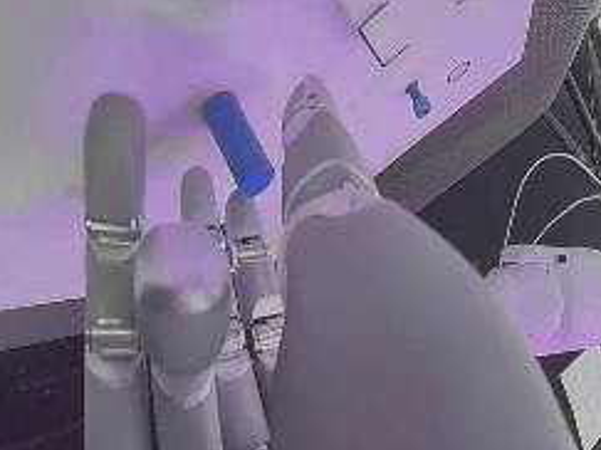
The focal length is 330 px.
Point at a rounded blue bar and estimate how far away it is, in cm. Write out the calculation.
Position in the image: (223, 117)
Edges: (213, 95), (261, 190)
Size in pixels = √((261 - 213)² + (190 - 95)²) = 106 px
Physical size ≈ 4.3 cm
Distance = focal length × physical size / size in pixels = 330 × 4.3 / 106 = 13.4 cm
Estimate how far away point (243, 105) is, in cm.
16.0
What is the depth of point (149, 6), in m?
0.09
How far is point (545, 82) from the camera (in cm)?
43.0
